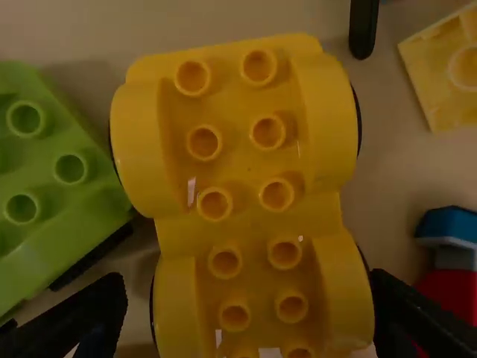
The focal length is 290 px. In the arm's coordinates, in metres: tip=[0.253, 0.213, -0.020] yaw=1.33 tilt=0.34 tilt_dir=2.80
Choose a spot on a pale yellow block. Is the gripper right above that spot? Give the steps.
Pale yellow block: at (447, 71)
Where the gripper would land: (246, 287)
Gap right in the image ≈ 0.064 m
Gap up in the image ≈ 0.068 m
Image right, in the arm's axes = (cos(yaw), sin(yaw)) = (cos(1.33), sin(1.33)) = (0.238, 0.971)
Image up, in the arm's axes = (-sin(yaw), cos(yaw)) = (-0.971, 0.238)
Move = gap right × image right + gap up × image up = 0.064 × (0.238, 0.971) + 0.068 × (-0.971, 0.238) = (-0.051, 0.078) m
Target = tip + move = (0.253, 0.213) + (-0.051, 0.078) = (0.202, 0.291) m
Distance to move = √((-0.051)² + 0.078²) = 0.093 m
Lined up (within 0.02 m)? 0.093 ≥ 0.02, so no
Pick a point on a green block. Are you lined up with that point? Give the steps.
Green block: at (56, 179)
Where the gripper would land: (246, 287)
Gap right in the image ≈ -0.051 m
Gap up in the image ≈ 0.037 m
Image right, in the arm's axes = (cos(yaw), sin(yaw)) = (cos(1.33), sin(1.33)) = (0.238, 0.971)
Image up, in the arm's axes = (-sin(yaw), cos(yaw)) = (-0.971, 0.238)
Move = gap right × image right + gap up × image up = -0.051 × (0.238, 0.971) + 0.037 × (-0.971, 0.238) = (-0.048, -0.041) m
Target = tip + move = (0.253, 0.213) + (-0.048, -0.041) = (0.205, 0.172) m
Distance to move = √((-0.048)² + (-0.041)²) = 0.063 m
Lined up (within 0.02 m)? 0.063 ≥ 0.02, so no
